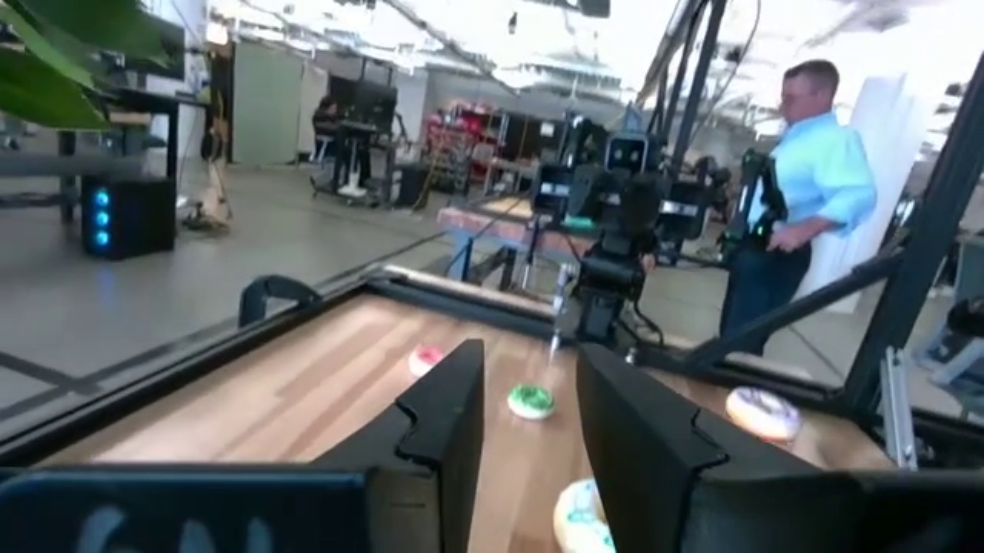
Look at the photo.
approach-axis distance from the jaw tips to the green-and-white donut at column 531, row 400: 36.4 centimeters
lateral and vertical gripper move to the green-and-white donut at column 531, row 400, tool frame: right by 2.7 centimeters, then down by 24.7 centimeters
